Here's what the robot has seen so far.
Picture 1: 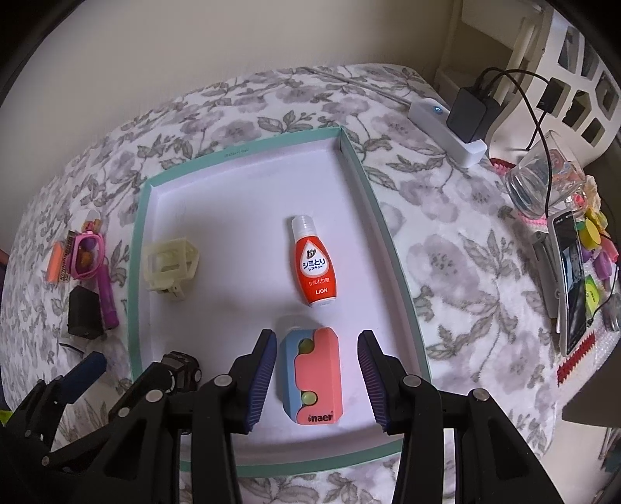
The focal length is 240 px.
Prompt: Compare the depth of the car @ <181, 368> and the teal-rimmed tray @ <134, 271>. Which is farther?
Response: the teal-rimmed tray

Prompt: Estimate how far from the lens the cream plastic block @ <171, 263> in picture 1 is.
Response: 0.178 meters

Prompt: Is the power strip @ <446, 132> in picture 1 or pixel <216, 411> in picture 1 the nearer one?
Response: pixel <216, 411> in picture 1

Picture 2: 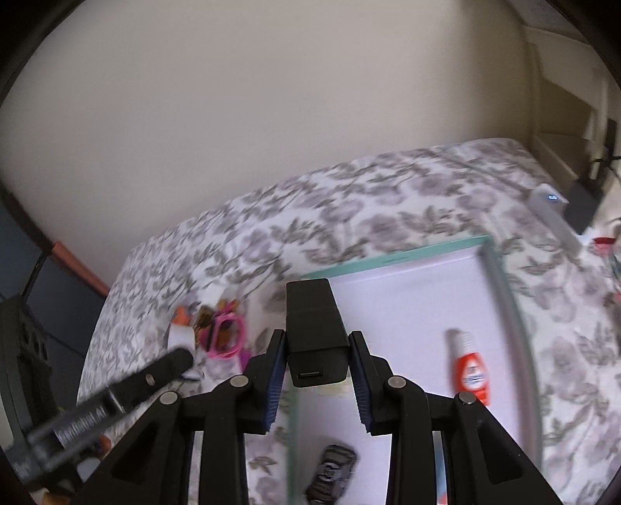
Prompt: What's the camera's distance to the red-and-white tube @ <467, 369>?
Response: 0.163 meters

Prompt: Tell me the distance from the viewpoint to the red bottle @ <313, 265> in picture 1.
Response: 0.175 meters

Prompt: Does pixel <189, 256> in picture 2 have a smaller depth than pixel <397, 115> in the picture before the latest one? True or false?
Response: false

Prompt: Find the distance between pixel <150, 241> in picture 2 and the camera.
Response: 0.679 meters

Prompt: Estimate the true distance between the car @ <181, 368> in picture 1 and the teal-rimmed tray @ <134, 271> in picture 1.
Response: 0.106 meters

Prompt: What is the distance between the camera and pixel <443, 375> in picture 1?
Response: 0.165 meters

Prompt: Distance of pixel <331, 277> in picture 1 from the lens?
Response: 0.175 meters

